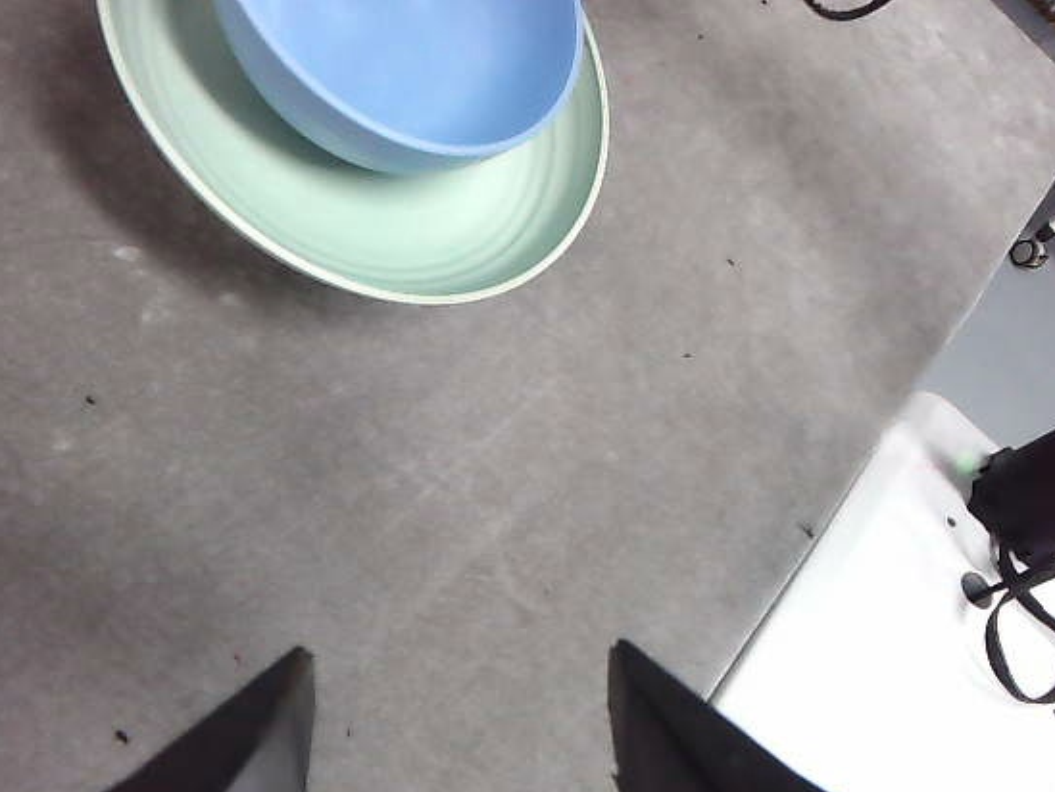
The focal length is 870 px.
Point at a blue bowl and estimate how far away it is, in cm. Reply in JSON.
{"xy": [402, 77], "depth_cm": 38.5}
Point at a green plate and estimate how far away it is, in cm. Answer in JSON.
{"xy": [394, 218], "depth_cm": 38.6}
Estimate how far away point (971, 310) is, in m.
0.57
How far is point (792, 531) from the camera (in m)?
0.43
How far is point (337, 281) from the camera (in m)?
0.32
